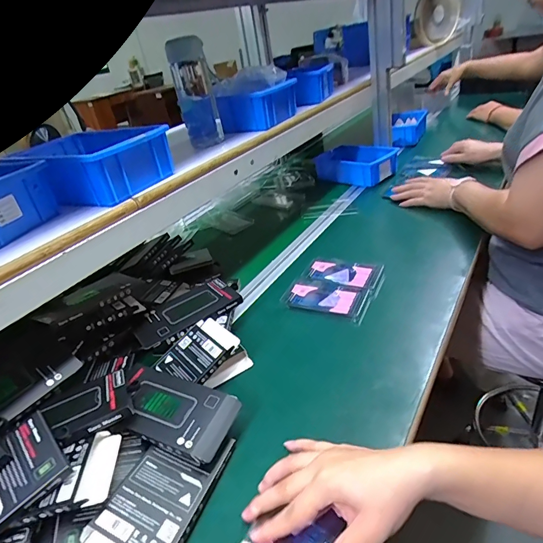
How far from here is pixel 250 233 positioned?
2.990 ft

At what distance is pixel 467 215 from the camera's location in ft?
2.481

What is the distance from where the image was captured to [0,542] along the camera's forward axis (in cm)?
34.7

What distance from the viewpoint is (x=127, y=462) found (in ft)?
1.350

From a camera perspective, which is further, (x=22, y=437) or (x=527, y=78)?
(x=527, y=78)

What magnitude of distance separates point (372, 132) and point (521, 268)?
2.013 ft

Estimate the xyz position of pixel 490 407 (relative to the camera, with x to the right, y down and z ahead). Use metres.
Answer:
(0.651, 0.406, 1.184)

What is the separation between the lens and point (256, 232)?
91.1 cm

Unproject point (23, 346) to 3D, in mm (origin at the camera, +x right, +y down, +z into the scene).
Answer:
(-298, 90, 477)

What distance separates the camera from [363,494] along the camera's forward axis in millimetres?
324

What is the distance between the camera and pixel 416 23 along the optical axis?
4.997 feet

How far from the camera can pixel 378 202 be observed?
0.915 meters

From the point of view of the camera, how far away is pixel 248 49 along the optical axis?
3.904ft

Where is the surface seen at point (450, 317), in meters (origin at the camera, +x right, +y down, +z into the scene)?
(0.248, 0.064, 0.550)

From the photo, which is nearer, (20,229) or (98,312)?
(20,229)

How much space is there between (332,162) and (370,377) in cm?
68.4

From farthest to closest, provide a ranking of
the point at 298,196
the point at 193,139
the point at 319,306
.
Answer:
1. the point at 298,196
2. the point at 193,139
3. the point at 319,306

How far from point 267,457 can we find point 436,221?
0.587 meters

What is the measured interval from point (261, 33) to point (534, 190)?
883 mm

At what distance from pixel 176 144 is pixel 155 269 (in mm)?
223

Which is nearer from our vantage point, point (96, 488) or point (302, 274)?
point (96, 488)

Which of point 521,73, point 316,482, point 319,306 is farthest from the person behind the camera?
point 521,73

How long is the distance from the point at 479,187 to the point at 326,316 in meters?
0.384
